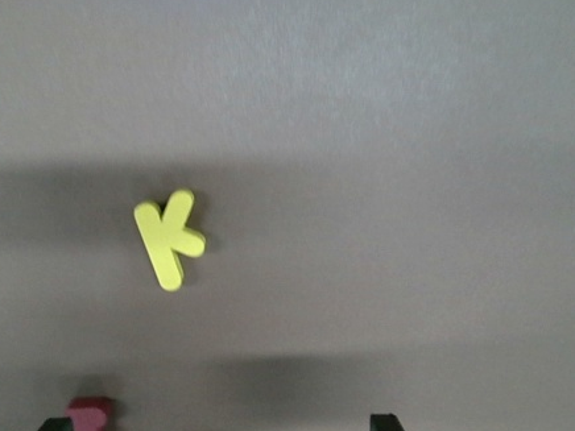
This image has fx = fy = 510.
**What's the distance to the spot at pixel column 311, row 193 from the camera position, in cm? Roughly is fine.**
16 centimeters

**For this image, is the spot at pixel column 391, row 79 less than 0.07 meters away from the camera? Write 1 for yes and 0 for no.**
0

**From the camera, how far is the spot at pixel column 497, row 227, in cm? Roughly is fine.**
17 centimeters

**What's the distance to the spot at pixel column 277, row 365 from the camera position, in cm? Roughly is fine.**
17 centimeters

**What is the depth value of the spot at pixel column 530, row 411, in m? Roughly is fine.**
0.18 meters

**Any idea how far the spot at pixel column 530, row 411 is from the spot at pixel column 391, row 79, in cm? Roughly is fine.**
12 centimeters

